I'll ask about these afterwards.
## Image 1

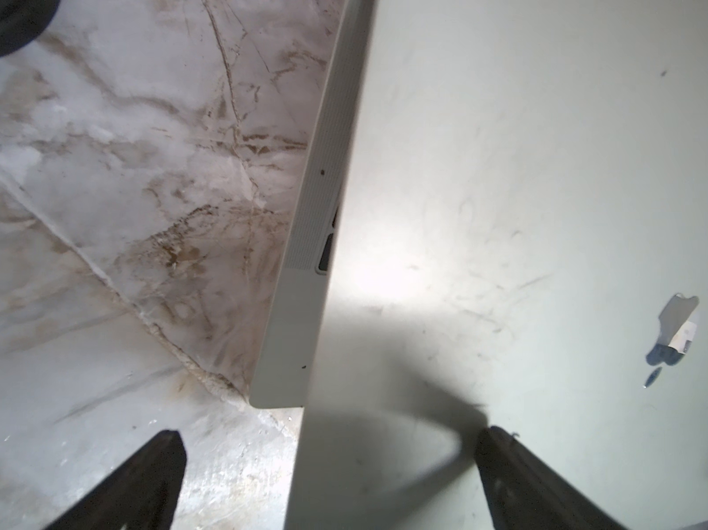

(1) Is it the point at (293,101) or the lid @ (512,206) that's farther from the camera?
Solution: The point at (293,101).
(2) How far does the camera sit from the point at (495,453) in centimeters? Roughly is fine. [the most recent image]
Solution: 9 centimeters.
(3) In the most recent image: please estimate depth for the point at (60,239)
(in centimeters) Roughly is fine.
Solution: 14 centimeters.
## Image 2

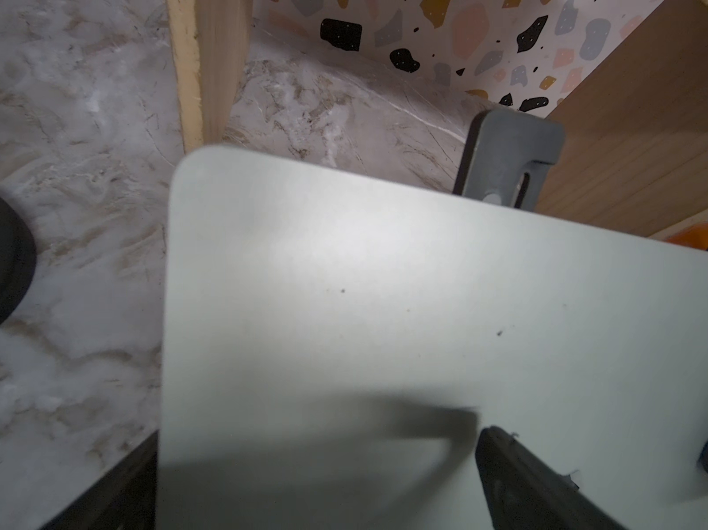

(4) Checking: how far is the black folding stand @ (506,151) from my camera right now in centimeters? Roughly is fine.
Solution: 9 centimeters.
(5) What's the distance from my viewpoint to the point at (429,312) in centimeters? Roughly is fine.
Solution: 8 centimeters.
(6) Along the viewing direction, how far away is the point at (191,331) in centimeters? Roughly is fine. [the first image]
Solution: 16 centimeters.
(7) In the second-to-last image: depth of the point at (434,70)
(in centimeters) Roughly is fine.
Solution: 6 centimeters.
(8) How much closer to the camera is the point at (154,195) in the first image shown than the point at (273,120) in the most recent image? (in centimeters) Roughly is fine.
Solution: 14 centimeters.
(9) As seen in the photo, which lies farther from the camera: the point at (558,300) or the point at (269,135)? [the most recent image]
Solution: The point at (269,135).
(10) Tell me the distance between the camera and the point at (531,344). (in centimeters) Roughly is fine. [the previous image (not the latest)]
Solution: 10 centimeters.
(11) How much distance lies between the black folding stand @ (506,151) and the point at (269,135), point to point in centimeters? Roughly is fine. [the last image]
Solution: 25 centimeters.
